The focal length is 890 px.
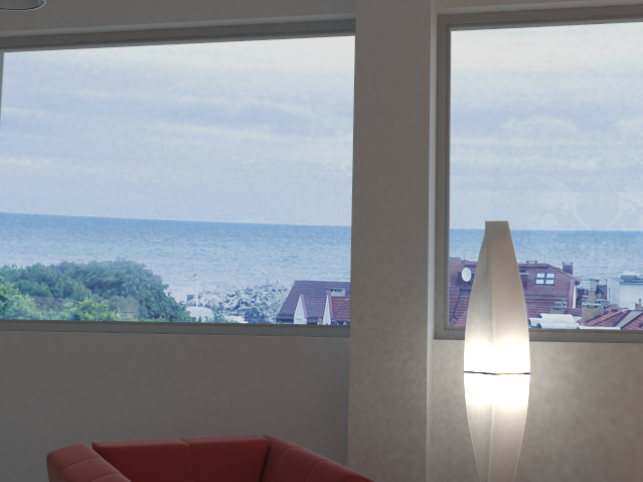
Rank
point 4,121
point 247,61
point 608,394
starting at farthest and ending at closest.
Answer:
point 4,121 → point 247,61 → point 608,394

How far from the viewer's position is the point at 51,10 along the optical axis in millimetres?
5419

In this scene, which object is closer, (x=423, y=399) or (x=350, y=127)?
(x=423, y=399)

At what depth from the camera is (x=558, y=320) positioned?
466cm

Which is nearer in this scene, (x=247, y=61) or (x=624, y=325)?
(x=624, y=325)

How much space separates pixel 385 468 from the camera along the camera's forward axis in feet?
14.7

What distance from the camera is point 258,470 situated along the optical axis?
4.06 meters

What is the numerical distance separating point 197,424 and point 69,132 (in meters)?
1.93

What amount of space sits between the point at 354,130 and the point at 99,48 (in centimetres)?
180

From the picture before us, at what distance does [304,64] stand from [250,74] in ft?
1.08

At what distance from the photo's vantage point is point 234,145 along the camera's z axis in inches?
204

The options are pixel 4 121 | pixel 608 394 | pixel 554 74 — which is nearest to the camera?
pixel 608 394

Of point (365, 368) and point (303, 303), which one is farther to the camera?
point (303, 303)

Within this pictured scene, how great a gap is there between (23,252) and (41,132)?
73 centimetres

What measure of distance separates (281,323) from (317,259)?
415 millimetres

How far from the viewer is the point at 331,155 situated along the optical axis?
199 inches

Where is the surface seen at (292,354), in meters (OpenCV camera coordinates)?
(-0.16, 0.62, 4.85)

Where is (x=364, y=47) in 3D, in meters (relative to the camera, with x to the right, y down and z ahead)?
(0.23, -1.02, 4.72)

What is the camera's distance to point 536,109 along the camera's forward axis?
480cm

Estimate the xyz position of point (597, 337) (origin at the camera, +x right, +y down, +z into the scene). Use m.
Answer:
(1.43, 0.50, 4.58)

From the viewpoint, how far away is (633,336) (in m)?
4.53

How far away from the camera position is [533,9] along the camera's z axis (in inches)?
190

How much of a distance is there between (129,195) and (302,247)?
1.11 metres
